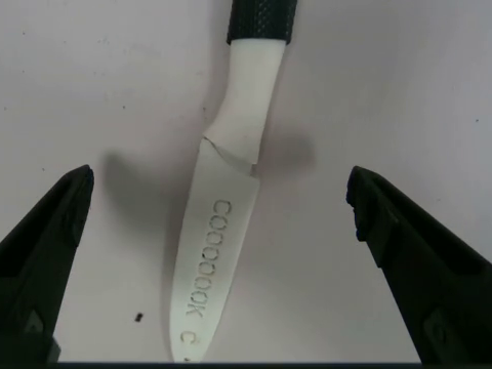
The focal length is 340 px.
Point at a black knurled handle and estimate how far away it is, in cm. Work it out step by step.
Position in the image: (261, 21)
Opposite edges: (230, 22), (293, 22)
Size in the image = 293 − 230 = 63 px
Actual size ≈ 2.3 cm
Depth = focal length × actual size / size in the image = 340 × 2.3 / 63 = 12.4 cm
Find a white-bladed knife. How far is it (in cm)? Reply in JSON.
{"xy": [221, 205], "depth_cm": 14.6}
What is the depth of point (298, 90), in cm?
13.6
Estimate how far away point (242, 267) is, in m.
0.159
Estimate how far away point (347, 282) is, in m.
0.163
